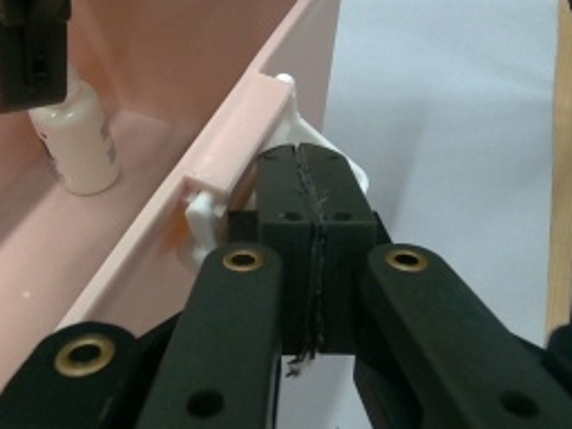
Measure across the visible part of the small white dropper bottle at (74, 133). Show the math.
Physical size ≈ 2.9 cm
Opposite edges: (46, 147), (105, 119)
Size in pixels = √((105 − 46)² + (147 − 119)²) = 65 px
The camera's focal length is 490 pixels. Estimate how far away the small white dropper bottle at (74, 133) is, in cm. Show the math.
Depth = focal length × physical size ÷ size in pixels = 490 × 2.9 ÷ 65 = 21.9 cm
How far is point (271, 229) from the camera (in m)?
0.082
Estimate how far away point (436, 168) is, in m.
0.260
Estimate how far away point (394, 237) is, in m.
0.232
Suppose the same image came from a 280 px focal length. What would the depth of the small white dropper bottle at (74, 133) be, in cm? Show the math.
Depth = focal length × physical size ÷ size in pixels = 280 × 2.9 ÷ 65 = 12.5 cm
